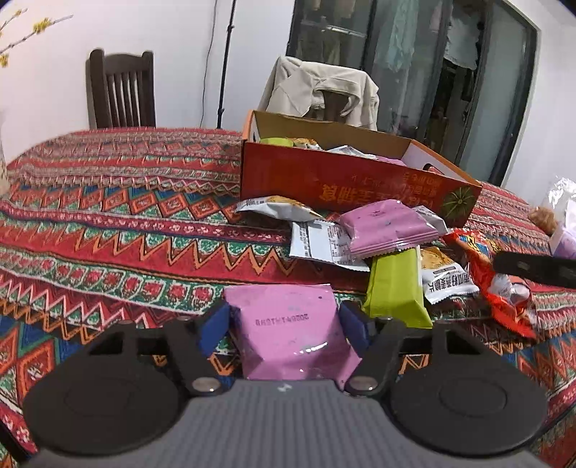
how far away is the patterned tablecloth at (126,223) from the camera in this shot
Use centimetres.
Approximately 22.7 cm.

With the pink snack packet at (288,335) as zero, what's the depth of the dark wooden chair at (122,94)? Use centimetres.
Approximately 56.2 cm.

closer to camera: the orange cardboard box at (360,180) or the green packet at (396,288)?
The green packet.

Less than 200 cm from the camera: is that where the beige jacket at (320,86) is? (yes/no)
Yes.

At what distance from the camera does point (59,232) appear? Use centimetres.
Approximately 19.5 cm.

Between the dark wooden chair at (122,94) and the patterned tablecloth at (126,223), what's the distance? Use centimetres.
Approximately 78.1 cm.

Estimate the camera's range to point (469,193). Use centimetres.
Approximately 30.3 cm.

